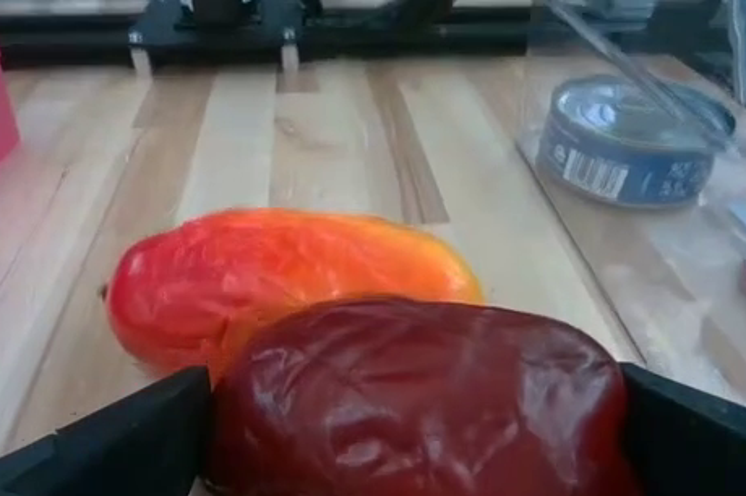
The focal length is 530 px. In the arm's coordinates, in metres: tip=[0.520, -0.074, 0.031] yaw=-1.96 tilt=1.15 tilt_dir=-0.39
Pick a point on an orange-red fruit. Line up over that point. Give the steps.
Orange-red fruit: pixel (281, 277)
Where the gripper would land: (413, 388)
Offset right in the picture ≈ -0.034 m
Offset up in the picture ≈ 0.042 m
Picture right, in the arm's axes = (cos(yaw), sin(yaw)) = (cos(-1.96), sin(-1.96)) = (-0.379, -0.925)
Picture up, in the arm's axes = (-sin(yaw), cos(yaw)) = (0.925, -0.379)
Move = offset right · picture right + offset up · picture up = -0.034 · (-0.379, -0.925) + 0.042 · (0.925, -0.379) = (0.052, 0.016) m
Target = tip + move = (0.520, -0.074) + (0.052, 0.016) = (0.572, -0.058) m
Distance to move = √(0.052² + 0.016²) = 0.054 m
Already lined up (within 0.02 m)? 0.054 ≥ 0.02, so no
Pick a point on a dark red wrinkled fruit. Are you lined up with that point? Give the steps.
Dark red wrinkled fruit: pixel (428, 430)
Where the gripper would land: (413, 388)
Offset right in the picture ≈ 0.000 m
Offset up in the picture ≈ -0.023 m
Picture right, in the arm's axes = (cos(yaw), sin(yaw)) = (cos(-1.96), sin(-1.96)) = (-0.379, -0.925)
Picture up, in the arm's axes = (-sin(yaw), cos(yaw)) = (0.925, -0.379)
Move = offset right · picture right + offset up · picture up = 0.000 · (-0.379, -0.925) + (-0.023) · (0.925, -0.379) = (-0.021, 0.009) m
Target = tip + move = (0.520, -0.074) + (-0.021, 0.009) = (0.499, -0.065) m
Distance to move = √((-0.021)² + 0.009²) = 0.023 m
Lined up (within 0.02 m)? 0.023 ≥ 0.02, so no
